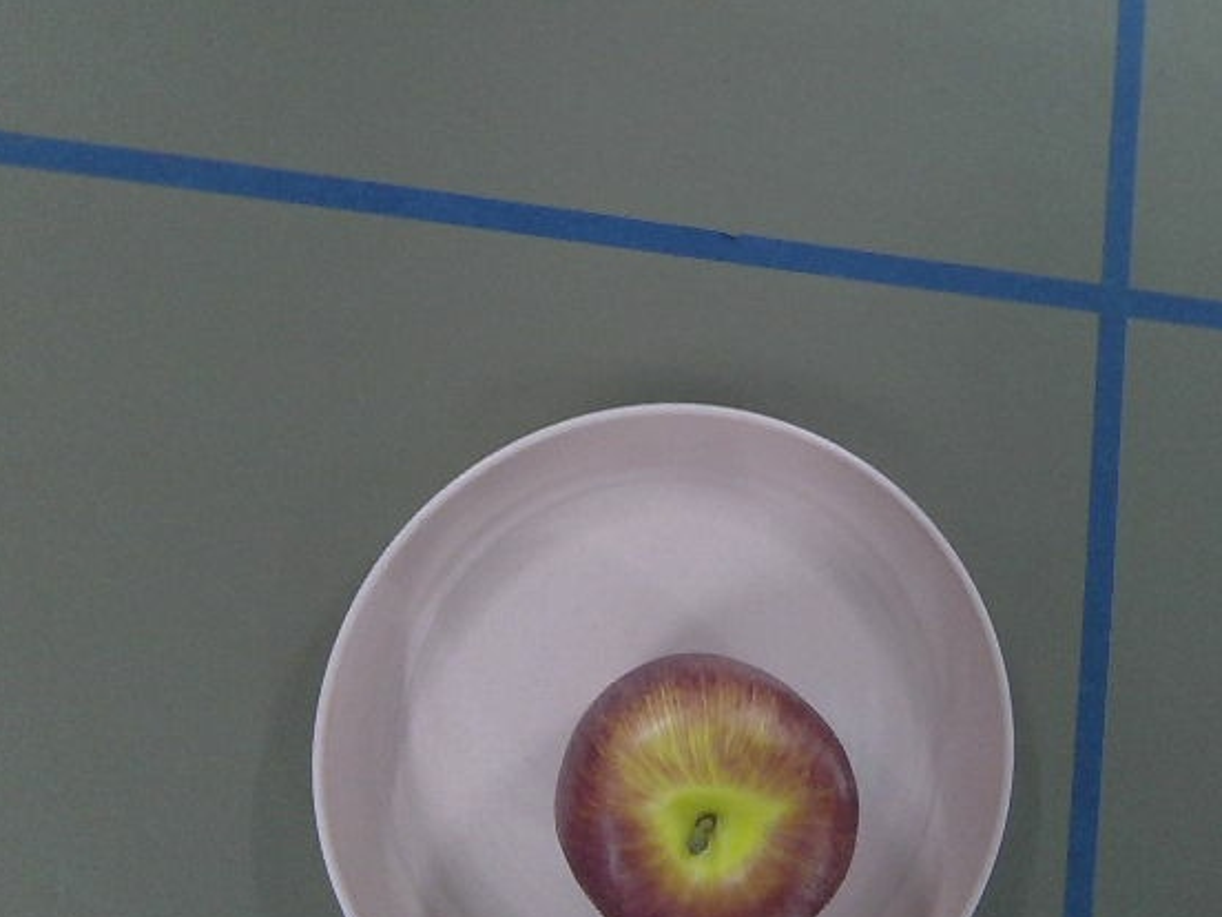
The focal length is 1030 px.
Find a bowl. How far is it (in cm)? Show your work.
Pixel: (623, 537)
Edges: (319, 711), (1010, 711)
Size in pixels = 1010 − 319 = 691 px
Real size ≈ 19.9 cm
Depth = focal length × real size / size in pixels = 1030 × 19.9 / 691 = 29.7 cm
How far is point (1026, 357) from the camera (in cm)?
34.5
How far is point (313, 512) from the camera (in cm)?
30.9
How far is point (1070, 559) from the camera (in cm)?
34.3
